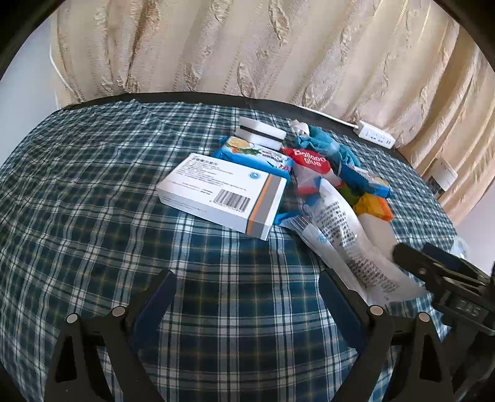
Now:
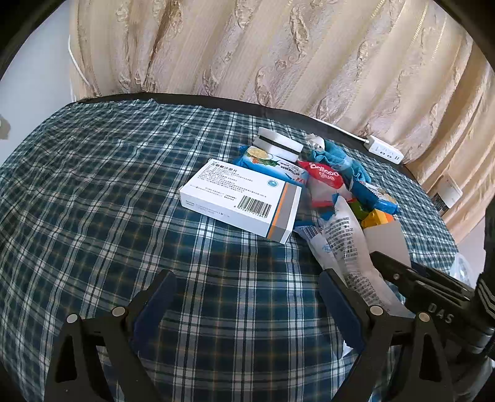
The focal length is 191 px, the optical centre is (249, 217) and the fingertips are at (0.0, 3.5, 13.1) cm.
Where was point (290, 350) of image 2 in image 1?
[277, 347]
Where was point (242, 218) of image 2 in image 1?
[218, 213]
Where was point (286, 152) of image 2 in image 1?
[268, 140]
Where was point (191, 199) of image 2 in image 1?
[168, 195]
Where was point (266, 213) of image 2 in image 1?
[244, 207]
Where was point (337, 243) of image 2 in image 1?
[331, 231]
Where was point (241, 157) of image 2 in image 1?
[221, 148]
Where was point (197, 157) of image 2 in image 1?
[178, 152]
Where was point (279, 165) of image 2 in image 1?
[260, 153]
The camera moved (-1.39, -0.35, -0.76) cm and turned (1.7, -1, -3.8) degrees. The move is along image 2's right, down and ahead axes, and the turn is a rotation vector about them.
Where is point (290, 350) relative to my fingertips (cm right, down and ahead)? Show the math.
In image 1: (277, 347)
Lens distortion: too large to triangulate
Depth: about 11.1 cm
Right of the camera: about 2.9 cm
Down from the camera: about 9.6 cm
From the fingertips = (right, down, depth) - fingertips = (2.9, 9.6, 11.1) - (0.0, 3.5, 13.1) = (2.9, 6.1, -2.0) cm
Would closing now pinch that exact spot? no
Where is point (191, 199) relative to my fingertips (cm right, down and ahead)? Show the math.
In image 1: (168, 195)
Lens distortion: too large to triangulate
Depth: about 15.8 cm
Right of the camera: about -4.9 cm
Down from the camera: about -1.6 cm
From the fingertips = (right, down, depth) - fingertips = (-4.9, -1.6, 15.8) - (0.0, 3.5, 13.1) = (-4.9, -5.1, 2.7) cm
Would closing now pinch that exact spot? no
